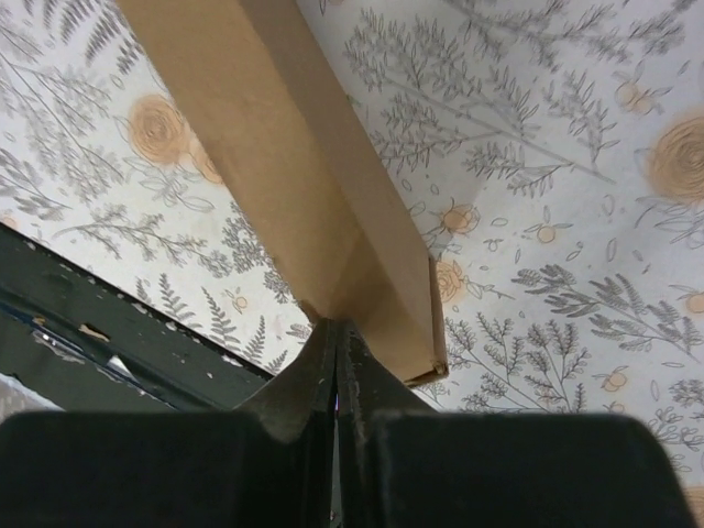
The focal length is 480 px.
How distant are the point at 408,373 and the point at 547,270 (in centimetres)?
14.8

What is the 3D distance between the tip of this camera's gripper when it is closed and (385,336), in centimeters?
1.5

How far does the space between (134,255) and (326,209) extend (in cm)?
21.8

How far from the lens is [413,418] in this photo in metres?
0.03

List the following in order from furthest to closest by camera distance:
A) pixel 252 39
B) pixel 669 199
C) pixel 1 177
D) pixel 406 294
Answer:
pixel 1 177 → pixel 669 199 → pixel 406 294 → pixel 252 39

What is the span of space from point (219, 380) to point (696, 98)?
12.55 inches

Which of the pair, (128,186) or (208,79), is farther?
(128,186)

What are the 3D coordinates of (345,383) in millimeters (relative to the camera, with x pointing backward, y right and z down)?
(-92, -1, 23)

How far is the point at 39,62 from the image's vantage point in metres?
0.28

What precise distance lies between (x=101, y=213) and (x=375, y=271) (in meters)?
0.24

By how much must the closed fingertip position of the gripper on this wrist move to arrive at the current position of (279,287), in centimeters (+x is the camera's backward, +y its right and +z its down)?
(-15.0, -4.1, -0.5)

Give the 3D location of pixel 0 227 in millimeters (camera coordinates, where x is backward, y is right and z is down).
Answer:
(-322, -245, -26)

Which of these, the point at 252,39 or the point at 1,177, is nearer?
the point at 252,39

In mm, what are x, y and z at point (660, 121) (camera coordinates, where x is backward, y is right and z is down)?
(-233, 150, -69)

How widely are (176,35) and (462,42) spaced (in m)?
0.16

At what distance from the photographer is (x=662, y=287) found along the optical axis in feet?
0.85

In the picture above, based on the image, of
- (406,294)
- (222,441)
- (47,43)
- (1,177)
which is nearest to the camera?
(222,441)

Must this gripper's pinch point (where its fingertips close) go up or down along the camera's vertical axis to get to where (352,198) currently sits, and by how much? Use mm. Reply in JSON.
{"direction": "up", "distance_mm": 40}

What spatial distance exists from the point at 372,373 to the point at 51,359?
34.5cm

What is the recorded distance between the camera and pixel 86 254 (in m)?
0.32

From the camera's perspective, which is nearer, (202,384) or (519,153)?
(519,153)

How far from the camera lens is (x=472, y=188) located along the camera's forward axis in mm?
259

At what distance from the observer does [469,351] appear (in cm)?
29.0

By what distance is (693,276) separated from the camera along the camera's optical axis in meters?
0.25

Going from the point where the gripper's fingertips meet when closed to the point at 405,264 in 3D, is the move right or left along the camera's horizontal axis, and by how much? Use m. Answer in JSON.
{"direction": "right", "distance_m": 0.024}

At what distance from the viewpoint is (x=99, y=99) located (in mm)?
280

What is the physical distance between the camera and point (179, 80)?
134 millimetres
